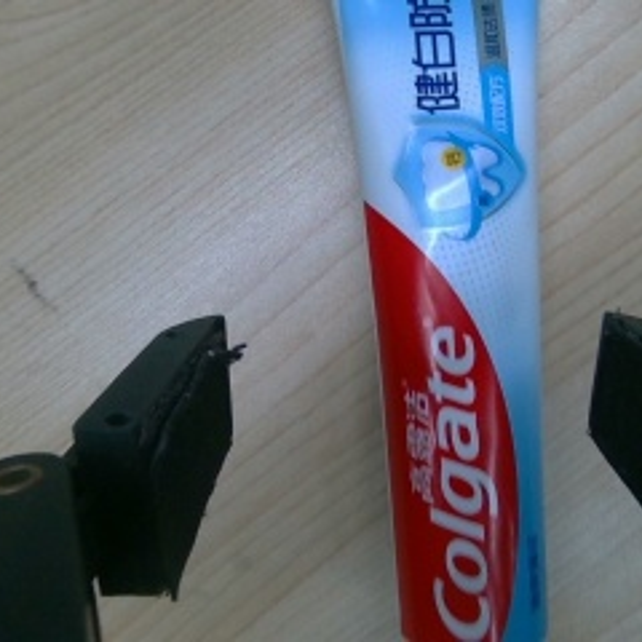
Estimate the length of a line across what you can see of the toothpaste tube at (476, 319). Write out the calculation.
True size ~ 3.9 cm
Opposite edges: (377, 321), (537, 319)
Size in the image = sqrt((537 - 377)**2 + (321 - 319)**2) = 160 px
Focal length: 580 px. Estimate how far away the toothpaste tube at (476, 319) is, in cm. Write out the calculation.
Depth = focal length * true size / size in the image = 580 * 3.9 / 160 = 14.1 cm
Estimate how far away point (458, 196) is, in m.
0.14
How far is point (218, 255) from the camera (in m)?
0.17
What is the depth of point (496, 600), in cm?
13.2
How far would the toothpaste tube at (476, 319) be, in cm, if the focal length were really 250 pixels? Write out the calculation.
Depth = focal length * true size / size in the image = 250 * 3.9 / 160 = 6.1 cm
